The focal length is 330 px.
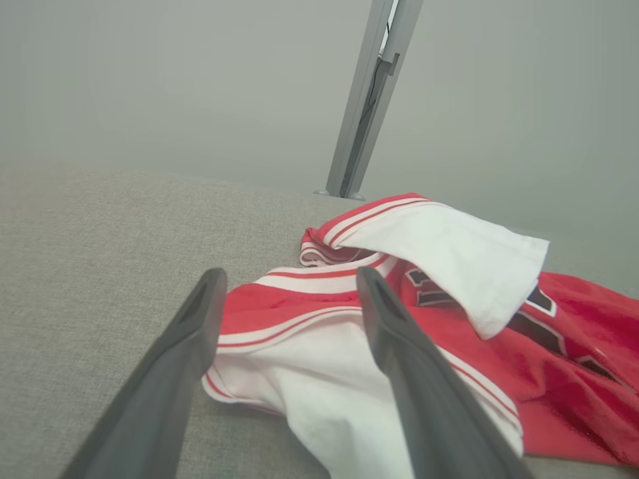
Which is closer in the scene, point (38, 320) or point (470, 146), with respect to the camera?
point (38, 320)

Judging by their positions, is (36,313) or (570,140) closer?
(36,313)

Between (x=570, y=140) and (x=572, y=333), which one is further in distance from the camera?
(x=570, y=140)

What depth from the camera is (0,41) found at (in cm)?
49.2

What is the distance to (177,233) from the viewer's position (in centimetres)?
25.0

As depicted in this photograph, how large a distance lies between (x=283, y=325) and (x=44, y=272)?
164 millimetres

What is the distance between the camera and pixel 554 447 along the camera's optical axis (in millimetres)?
163

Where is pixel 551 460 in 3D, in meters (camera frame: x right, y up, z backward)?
(0.118, -0.112, -0.163)

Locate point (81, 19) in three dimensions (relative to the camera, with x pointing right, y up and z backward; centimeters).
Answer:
(-37.4, 34.9, -48.7)

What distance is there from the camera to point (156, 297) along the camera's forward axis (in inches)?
7.53

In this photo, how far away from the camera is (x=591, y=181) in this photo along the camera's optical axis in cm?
68.7

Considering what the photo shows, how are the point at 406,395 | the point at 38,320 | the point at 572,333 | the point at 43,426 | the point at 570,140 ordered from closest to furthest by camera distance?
the point at 406,395, the point at 43,426, the point at 38,320, the point at 572,333, the point at 570,140

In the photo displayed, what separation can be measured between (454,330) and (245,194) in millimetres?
244

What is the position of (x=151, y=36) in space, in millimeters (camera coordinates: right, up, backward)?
(-268, 325, -508)

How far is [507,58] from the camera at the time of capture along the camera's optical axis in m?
0.560

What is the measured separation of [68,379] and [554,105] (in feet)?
2.523

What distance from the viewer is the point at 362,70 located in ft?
1.834

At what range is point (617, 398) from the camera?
0.165m

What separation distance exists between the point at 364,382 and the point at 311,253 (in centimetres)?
12.5

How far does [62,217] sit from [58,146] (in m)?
0.492

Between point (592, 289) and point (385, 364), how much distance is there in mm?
274

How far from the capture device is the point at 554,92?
0.592 meters

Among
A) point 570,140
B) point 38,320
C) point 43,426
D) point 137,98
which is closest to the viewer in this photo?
point 43,426
